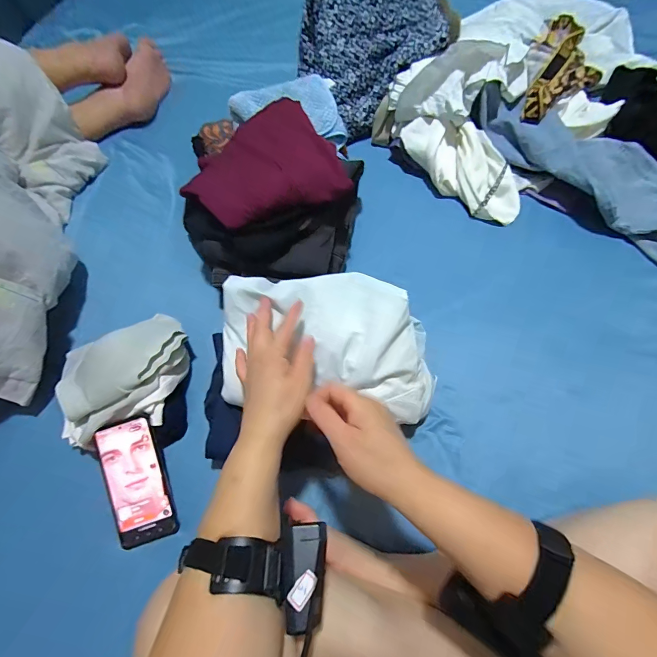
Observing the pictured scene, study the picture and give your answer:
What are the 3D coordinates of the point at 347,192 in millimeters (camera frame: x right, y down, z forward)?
(28, -206, 520)

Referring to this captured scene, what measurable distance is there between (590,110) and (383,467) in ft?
2.416

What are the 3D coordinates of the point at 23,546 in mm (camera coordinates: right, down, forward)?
(-495, 353, 554)

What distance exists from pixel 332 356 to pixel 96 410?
0.345m

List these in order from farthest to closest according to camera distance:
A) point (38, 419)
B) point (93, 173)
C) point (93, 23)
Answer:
point (93, 23) > point (93, 173) > point (38, 419)

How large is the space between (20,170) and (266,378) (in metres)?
0.756

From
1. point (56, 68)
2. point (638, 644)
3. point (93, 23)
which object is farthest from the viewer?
point (93, 23)

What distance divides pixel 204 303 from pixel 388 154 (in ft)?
1.596

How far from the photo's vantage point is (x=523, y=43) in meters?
0.615

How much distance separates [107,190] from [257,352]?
0.623 metres

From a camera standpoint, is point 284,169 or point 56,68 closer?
point 284,169

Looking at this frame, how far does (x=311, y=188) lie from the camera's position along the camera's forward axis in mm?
504

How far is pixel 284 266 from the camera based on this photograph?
53.5 cm

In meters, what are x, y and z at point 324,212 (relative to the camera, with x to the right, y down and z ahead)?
(-0.006, -0.175, 0.517)

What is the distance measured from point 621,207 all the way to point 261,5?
103.6 centimetres

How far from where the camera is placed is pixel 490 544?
0.245 m

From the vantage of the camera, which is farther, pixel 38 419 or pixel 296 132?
pixel 38 419

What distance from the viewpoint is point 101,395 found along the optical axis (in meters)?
0.502

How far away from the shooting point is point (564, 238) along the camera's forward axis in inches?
24.17

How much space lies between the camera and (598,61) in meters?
0.714

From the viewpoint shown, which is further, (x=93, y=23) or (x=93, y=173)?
(x=93, y=23)

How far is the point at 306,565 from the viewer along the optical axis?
0.868 feet

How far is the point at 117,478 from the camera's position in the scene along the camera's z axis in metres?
0.475
